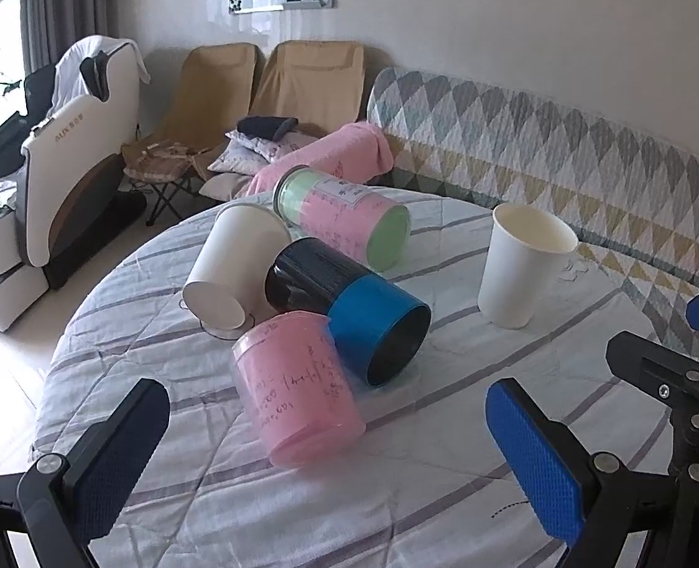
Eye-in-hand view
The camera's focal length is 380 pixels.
<question>How far back from the lens is the surface at 349,155, in mm?</question>
<answer>Somewhere near 1147mm.</answer>
<question>Looking at this photo, what's the depth of the surface at 91,50, in mm?</question>
<answer>Roughly 1334mm from the viewpoint.</answer>
<question>The surface at 292,374 is how far from the camera, in mm?</question>
<answer>That's 187mm.</answer>
<question>Where along the depth axis is the surface at 63,47, counting from the camera, in mm?</question>
<answer>Approximately 1528mm.</answer>
<question>how far the surface at 63,47 from the surface at 292,374
Use mm.</question>
<answer>It comes to 2660mm.</answer>
<question>whats closer to the camera the surface at 169,94 or the surface at 355,516</question>
<answer>That would be the surface at 355,516.</answer>
<question>Could you work out the distance between the surface at 349,155 and the surface at 355,516, in mm?</question>
<answer>~1101mm</answer>
<question>From where this photo was taken, how far away is the surface at 295,540, in mm?</question>
<answer>Depth: 163mm.</answer>
